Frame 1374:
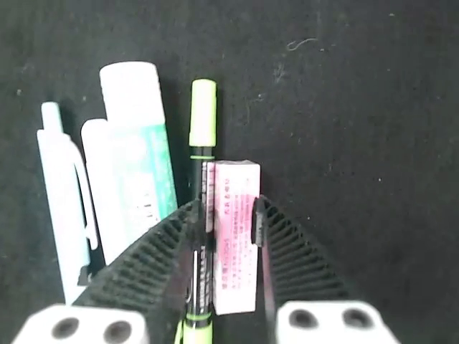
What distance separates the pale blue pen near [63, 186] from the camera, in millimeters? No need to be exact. 127 millimeters
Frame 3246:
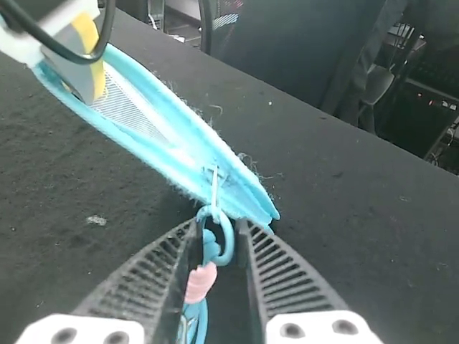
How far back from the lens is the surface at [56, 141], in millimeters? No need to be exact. 339 millimeters
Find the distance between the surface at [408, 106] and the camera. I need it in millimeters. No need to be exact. 1305 millimeters
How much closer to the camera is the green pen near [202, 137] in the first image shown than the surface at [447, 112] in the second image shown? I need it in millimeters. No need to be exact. 1109 millimeters
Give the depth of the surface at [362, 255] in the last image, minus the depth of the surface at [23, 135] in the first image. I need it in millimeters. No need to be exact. 163 millimeters
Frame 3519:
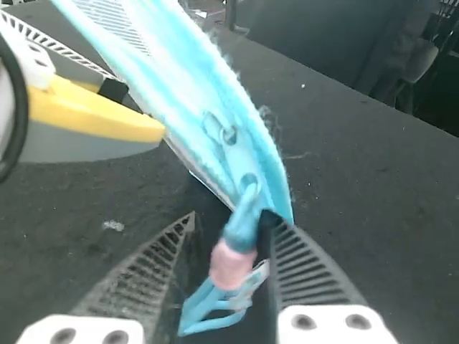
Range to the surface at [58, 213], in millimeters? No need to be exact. 252 millimeters
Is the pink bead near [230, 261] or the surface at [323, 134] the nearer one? the pink bead near [230, 261]
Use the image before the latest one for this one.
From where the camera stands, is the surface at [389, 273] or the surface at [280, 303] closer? the surface at [280, 303]
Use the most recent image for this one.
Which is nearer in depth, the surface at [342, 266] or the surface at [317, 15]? the surface at [342, 266]
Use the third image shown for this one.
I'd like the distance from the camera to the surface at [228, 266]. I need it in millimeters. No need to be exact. 123 millimeters
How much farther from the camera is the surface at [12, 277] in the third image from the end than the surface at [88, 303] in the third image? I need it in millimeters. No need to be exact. 51 millimeters
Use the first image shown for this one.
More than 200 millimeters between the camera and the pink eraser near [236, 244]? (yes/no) no
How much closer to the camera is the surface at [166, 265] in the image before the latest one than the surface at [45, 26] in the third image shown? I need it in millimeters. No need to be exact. 358 millimeters
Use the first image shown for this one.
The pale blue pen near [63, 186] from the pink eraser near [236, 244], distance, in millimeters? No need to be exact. 73 millimeters
